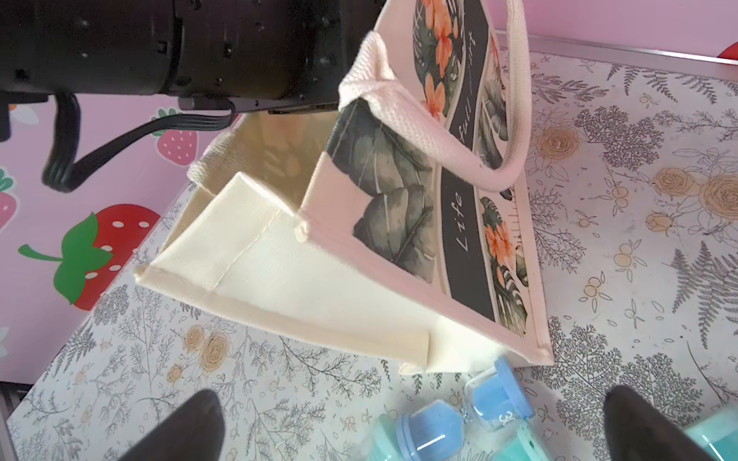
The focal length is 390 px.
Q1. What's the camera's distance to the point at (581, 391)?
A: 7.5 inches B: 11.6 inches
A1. B

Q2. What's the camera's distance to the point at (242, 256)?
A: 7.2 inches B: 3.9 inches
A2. A

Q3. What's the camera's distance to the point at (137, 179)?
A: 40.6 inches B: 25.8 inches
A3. B

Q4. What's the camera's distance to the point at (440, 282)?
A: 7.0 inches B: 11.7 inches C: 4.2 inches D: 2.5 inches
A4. A

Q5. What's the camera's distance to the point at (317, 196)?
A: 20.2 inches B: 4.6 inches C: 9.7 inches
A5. B

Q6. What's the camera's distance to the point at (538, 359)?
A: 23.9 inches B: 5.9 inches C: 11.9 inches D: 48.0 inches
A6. C

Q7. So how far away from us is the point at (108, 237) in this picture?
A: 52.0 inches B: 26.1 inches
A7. B

